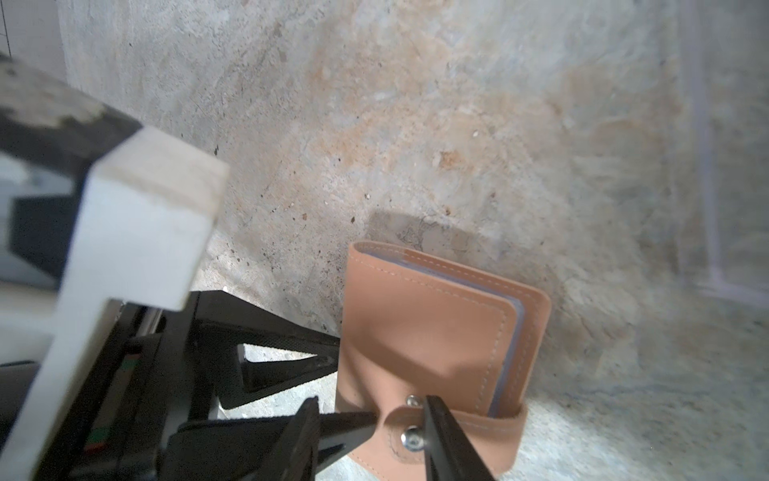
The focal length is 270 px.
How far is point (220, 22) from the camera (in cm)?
17.5
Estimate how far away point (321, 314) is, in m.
0.165
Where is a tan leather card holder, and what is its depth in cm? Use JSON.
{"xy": [444, 326], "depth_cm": 10.2}
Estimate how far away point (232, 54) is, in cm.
17.4
